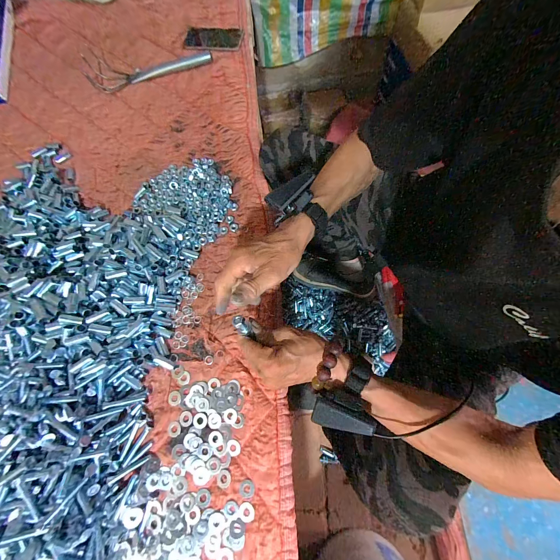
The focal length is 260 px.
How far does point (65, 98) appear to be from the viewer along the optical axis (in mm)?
607

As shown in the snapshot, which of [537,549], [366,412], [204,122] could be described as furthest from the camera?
[537,549]

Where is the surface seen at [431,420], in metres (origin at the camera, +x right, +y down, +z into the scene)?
(0.174, 0.161, 0.297)

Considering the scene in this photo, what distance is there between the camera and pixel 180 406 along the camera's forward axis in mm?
404

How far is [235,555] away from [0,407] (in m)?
0.384

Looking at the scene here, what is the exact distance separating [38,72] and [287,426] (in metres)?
0.973

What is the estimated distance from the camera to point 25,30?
0.676 meters

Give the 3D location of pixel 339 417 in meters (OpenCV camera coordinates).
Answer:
(0.069, 0.159, 0.300)

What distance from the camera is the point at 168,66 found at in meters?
0.653

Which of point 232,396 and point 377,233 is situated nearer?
point 232,396

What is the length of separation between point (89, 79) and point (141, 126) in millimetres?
178

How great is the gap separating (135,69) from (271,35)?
53.8cm

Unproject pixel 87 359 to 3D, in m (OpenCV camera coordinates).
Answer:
(-0.287, 0.118, 0.387)

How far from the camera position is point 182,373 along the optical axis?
42.0cm

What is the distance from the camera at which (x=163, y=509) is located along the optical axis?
361mm

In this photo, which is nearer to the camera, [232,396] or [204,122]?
[232,396]

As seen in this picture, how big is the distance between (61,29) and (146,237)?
2.288 ft

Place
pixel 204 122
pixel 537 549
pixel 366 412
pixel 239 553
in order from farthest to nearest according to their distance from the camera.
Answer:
pixel 537 549
pixel 204 122
pixel 239 553
pixel 366 412

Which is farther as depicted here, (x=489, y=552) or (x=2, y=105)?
(x=489, y=552)

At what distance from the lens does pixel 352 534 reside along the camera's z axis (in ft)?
2.207

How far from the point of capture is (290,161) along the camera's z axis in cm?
52.5

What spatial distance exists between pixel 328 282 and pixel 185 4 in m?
0.878

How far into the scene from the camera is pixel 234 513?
357 millimetres
